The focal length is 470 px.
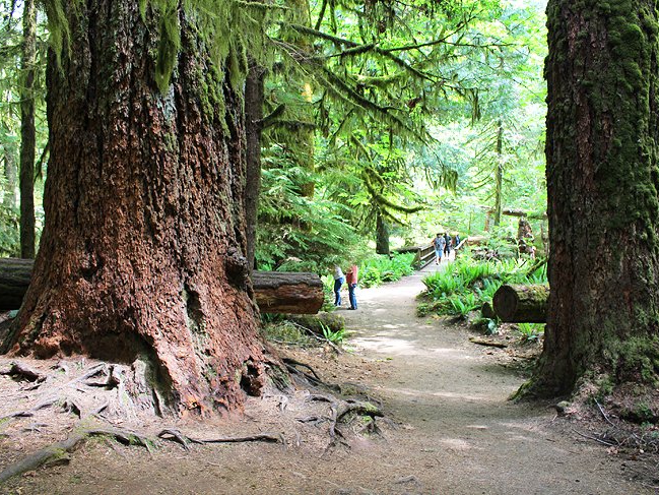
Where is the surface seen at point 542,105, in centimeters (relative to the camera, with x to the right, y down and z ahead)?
(927, -618, 2002)

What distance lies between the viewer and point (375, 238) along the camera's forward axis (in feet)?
96.6

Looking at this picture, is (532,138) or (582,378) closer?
(582,378)

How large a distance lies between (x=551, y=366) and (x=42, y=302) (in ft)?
16.3

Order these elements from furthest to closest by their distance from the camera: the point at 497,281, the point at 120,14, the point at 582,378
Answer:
the point at 497,281, the point at 582,378, the point at 120,14

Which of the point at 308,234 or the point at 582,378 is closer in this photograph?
the point at 582,378

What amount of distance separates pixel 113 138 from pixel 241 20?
150cm

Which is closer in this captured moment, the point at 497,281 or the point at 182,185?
the point at 182,185

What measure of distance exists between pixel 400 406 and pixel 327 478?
255 cm

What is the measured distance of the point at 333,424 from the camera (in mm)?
3848

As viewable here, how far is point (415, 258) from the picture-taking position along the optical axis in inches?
1083

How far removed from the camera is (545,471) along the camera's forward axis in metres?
3.36

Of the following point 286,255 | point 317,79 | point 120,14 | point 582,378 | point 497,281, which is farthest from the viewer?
point 497,281

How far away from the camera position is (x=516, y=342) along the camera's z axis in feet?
32.8

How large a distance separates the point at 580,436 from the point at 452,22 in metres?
8.66

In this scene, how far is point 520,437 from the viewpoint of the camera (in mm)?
4064

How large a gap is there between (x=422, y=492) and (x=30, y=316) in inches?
130

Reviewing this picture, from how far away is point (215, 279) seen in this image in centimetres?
413

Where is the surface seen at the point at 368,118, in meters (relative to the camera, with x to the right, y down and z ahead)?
(0.79, -2.64, 9.51)

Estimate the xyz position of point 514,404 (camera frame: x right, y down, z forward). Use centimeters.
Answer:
(208, 176, 520)

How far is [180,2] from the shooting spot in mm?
3973

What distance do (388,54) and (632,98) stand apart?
168 inches

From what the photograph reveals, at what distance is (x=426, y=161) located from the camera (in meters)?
27.5
